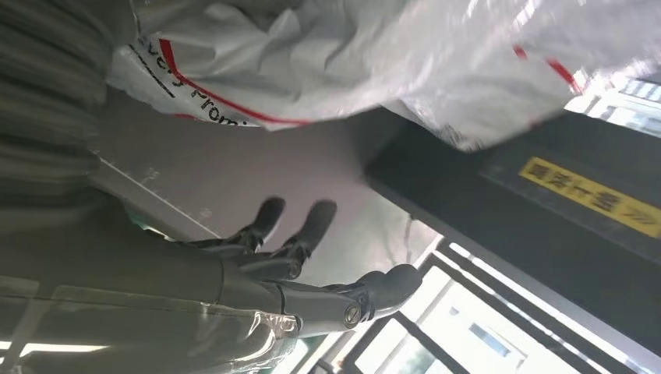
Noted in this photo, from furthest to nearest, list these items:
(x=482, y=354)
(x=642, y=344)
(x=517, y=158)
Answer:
1. (x=482, y=354)
2. (x=517, y=158)
3. (x=642, y=344)

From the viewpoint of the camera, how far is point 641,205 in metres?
0.22

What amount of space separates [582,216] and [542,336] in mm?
2599

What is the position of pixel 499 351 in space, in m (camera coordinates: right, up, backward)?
(1.178, -1.107, -2.306)

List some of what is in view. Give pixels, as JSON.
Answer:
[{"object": "package", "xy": [351, 54]}]

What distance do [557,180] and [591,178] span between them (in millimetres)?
21

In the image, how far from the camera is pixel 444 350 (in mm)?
2428

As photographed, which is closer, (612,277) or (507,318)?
(612,277)

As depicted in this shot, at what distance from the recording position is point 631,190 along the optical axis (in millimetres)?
226

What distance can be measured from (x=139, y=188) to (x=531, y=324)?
9.137ft

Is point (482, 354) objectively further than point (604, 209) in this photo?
Yes

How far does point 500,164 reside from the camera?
27.2cm

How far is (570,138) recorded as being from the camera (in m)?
0.26

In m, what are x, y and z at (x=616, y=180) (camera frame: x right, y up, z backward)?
(0.202, 0.008, -0.233)

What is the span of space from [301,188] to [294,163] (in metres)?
0.03

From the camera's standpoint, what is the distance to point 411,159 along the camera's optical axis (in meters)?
0.31

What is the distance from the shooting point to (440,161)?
0.968ft

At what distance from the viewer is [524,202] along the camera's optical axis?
25.0 cm
